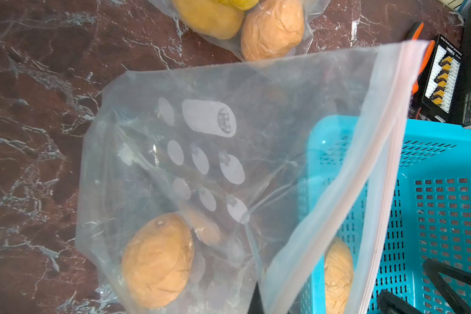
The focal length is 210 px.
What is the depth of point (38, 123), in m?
0.219
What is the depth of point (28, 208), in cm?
21.0
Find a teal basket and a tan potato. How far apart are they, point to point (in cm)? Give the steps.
Teal basket: at (449, 214), depth ~ 29.3 cm
Tan potato: at (159, 250), depth ~ 18.0 cm
Gap in the image plane ~ 35.0 cm
Depth gap = 29.3 - 18.0 = 11.3 cm
Total distance = sqrt(gap in the image plane**2 + depth gap**2) = sqrt(35.0**2 + 11.3**2) = 36.8 cm
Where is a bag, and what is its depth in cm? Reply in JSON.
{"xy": [254, 18], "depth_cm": 23.4}
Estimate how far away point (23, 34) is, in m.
0.223
